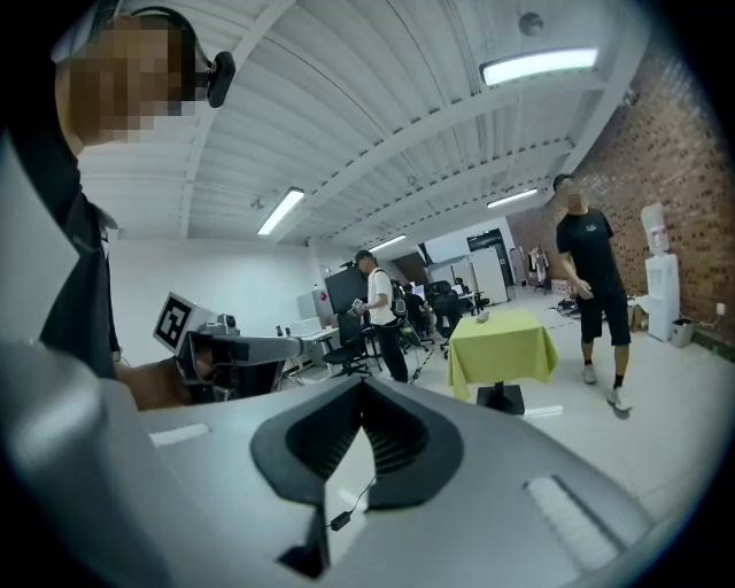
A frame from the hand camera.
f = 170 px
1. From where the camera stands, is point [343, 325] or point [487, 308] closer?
point [343, 325]
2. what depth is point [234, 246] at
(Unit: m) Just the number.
2.72
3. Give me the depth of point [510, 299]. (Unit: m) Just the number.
4.64
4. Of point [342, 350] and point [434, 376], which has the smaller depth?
point [434, 376]
